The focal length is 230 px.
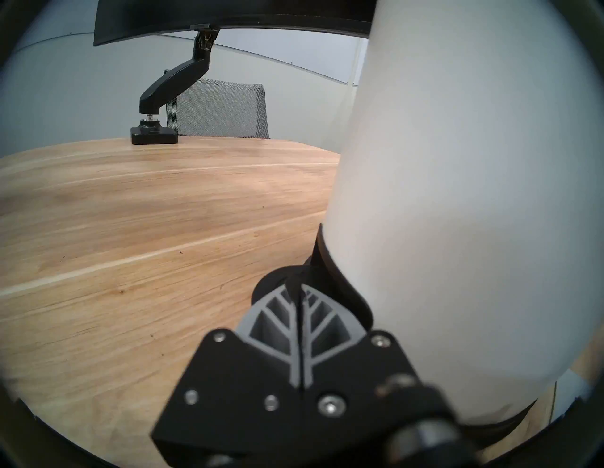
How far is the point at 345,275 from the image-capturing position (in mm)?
91

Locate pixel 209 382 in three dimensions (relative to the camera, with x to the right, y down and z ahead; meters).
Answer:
(-0.024, 0.042, 0.057)

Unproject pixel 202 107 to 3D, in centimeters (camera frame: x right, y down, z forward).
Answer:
(-40.0, -50.5, 90.0)

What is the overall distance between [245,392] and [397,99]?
92 millimetres

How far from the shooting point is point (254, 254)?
0.180 metres

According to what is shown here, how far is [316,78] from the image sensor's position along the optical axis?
2036 millimetres

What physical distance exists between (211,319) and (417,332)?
0.103m

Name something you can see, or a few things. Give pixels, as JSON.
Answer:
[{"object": "pedal", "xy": [265, 288]}]

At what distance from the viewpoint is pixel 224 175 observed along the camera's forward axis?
1.118 feet

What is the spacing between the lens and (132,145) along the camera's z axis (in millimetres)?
424

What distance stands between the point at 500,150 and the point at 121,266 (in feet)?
0.643

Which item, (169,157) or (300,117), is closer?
(169,157)

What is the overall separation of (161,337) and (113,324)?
0.029 metres

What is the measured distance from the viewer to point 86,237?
158mm

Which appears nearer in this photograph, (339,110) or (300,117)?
(300,117)

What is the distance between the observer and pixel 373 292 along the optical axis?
8.0cm

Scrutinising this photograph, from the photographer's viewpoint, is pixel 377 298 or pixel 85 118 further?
pixel 85 118

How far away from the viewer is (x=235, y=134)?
1017mm
